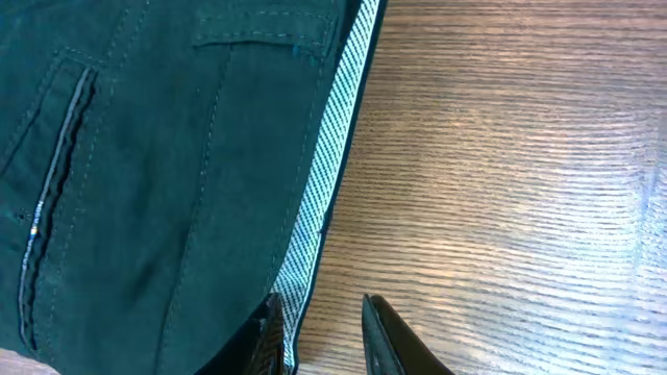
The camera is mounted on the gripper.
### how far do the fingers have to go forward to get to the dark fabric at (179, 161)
around 28 mm

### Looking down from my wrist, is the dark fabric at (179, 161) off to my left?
yes

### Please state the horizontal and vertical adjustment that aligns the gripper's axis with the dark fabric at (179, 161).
left by 47 mm; up by 34 mm

